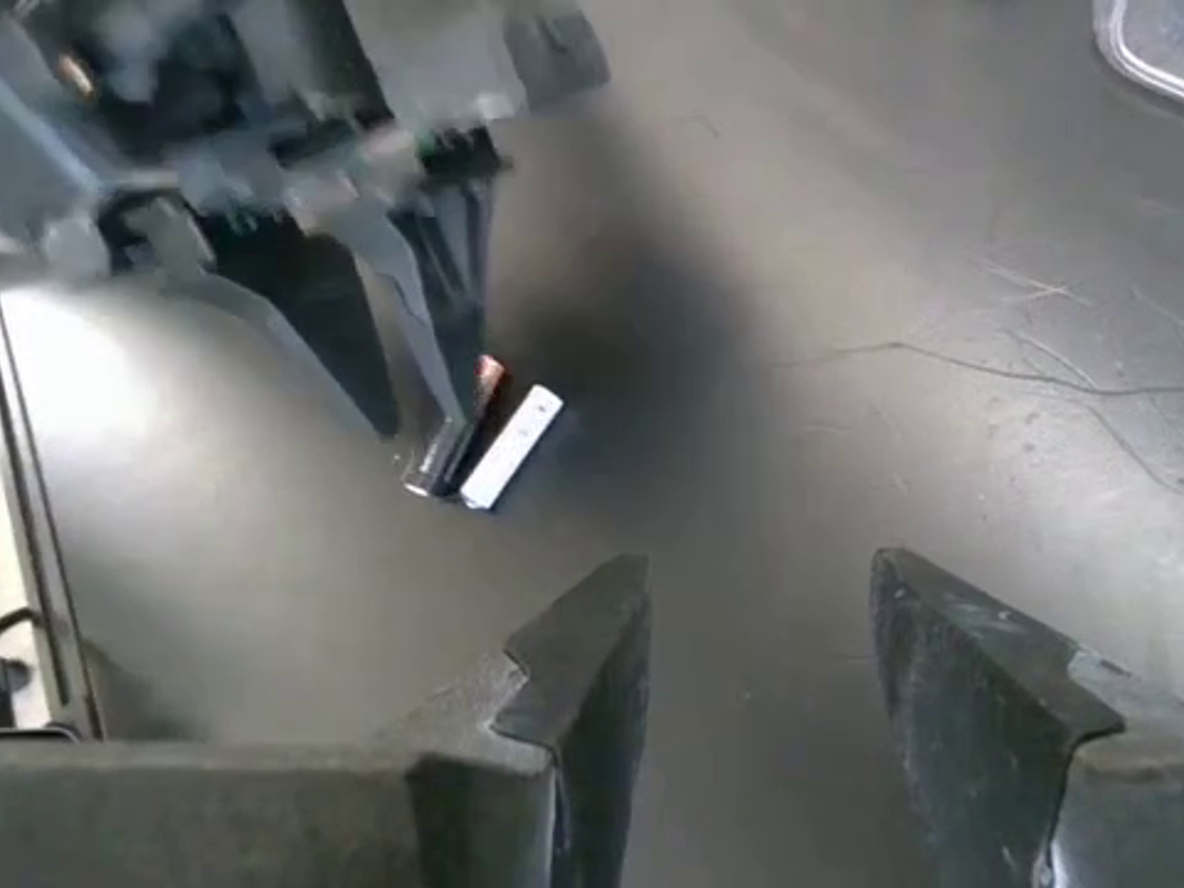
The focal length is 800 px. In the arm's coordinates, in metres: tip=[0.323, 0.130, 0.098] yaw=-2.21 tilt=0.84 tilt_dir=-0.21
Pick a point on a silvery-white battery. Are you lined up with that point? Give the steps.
Silvery-white battery: pixel (536, 415)
Where the gripper would land if lowered vertically: (892, 668)
Offset right in the picture ≈ -0.101 m
Offset up in the picture ≈ 0.081 m
Picture right, in the arm's axes = (cos(yaw), sin(yaw)) = (cos(-2.21), sin(-2.21)) = (-0.597, -0.803)
Picture up, in the arm's axes = (-sin(yaw), cos(yaw)) = (0.803, -0.597)
Move = offset right * picture right + offset up * picture up = -0.101 * (-0.597, -0.803) + 0.081 * (0.803, -0.597) = (0.125, 0.033) m
Target = tip + move = (0.323, 0.130) + (0.125, 0.033) = (0.448, 0.163) m
Length of the move = sqrt(0.125^2 + 0.033^2) = 0.129 m
Lined up (within 0.02 m)? 0.129 >= 0.02, so no
